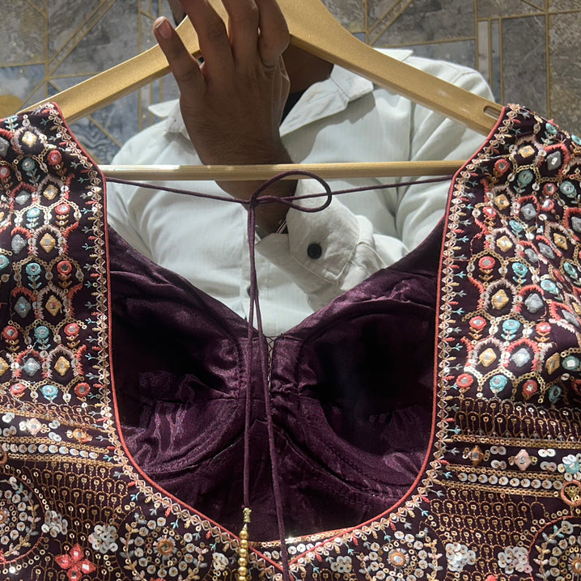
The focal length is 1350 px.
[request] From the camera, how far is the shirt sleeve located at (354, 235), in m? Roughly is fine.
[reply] ~1.09 m.
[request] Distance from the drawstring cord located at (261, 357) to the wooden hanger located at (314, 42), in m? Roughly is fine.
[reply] ~0.23 m.
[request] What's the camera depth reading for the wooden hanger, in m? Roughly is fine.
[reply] ~0.99 m.
